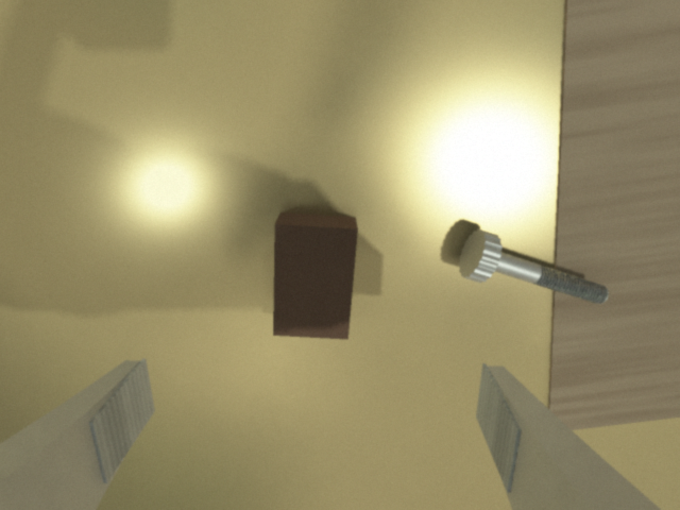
Is point (x=411, y=423) at less than 10cm from the camera? Reply YES or NO.

NO

Is the distance from the camera to point (x=125, y=295) greater than the distance to the bolt seen at (x=489, y=258)? Reply YES or NO.

YES

What depth does the camera see point (x=435, y=409) at in cm? No need to be exact. Answer in a sentence.

Its depth is about 19cm.

Tell me the distance between the camera and the block seen at (x=313, y=275). [cm] No need to be exact. Tell me briefly.

15cm.

Camera-to-point (x=624, y=128) range in cm? No need to be exact. Answer in a sentence.

It's roughly 15cm from the lens.

Distance of point (x=610, y=385) from the lens in cm? No need to be exact. Tell me briefly.

19cm or so.

